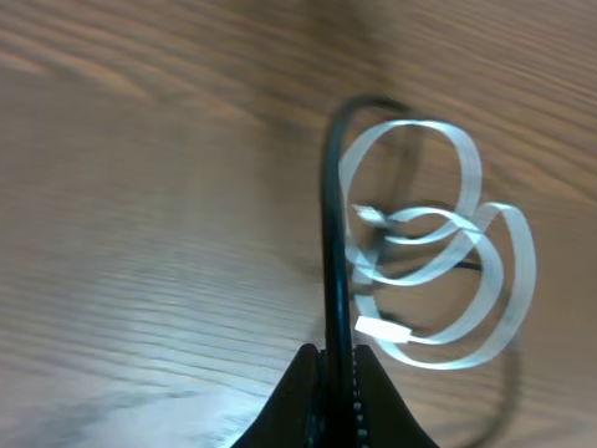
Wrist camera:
The point at (5,332) is at a depth of 25.7 centimetres.
The estimated distance from the point at (177,19) to the point at (460,253) is 25.2 centimetres.
From the viewpoint of this photo, the point at (40,283) is 25.9 centimetres away.
From the point at (40,283) to the point at (494,354) it is 31.5 centimetres.
Along the camera's viewing axis, the point at (494,354) is 29.7 centimetres out.
Measured from the camera, the point at (460,253) is 29.2 centimetres away.
